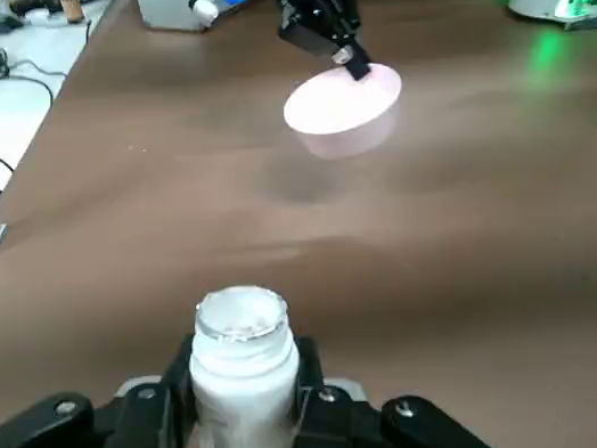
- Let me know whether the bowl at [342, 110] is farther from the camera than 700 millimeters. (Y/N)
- N.
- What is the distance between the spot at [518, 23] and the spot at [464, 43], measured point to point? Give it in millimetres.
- 154 millimeters.
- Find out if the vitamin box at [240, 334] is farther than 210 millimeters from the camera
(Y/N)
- N.
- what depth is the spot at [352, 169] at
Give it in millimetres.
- 604 millimeters.
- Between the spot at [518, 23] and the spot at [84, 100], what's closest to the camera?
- The spot at [84, 100].
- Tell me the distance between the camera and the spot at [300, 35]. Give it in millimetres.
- 438 millimeters.
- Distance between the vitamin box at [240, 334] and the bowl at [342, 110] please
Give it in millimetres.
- 347 millimeters.
